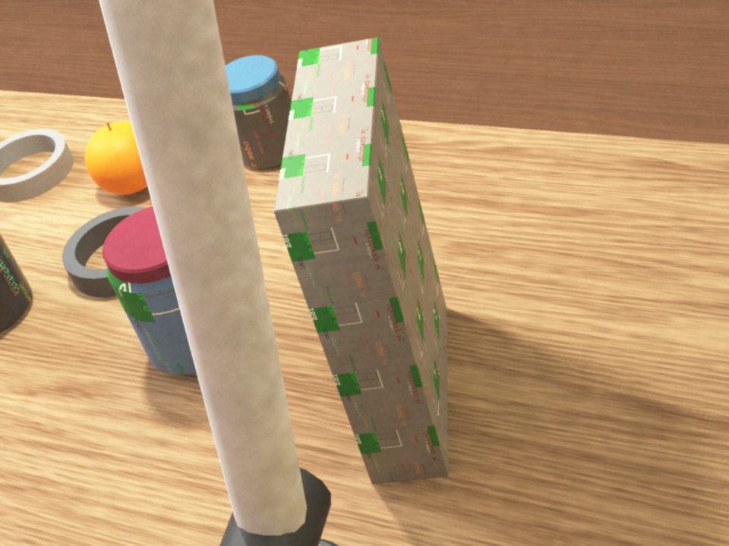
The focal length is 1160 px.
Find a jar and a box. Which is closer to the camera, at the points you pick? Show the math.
Jar: pixel (260, 109), depth ~ 111.0 cm
Box: pixel (366, 259), depth ~ 69.3 cm
Comparison: 69.3 < 111.0
Closer: box
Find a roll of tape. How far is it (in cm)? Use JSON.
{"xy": [39, 175], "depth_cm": 121.0}
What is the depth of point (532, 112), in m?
2.174
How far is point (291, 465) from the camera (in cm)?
65.2
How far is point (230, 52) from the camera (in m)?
2.599
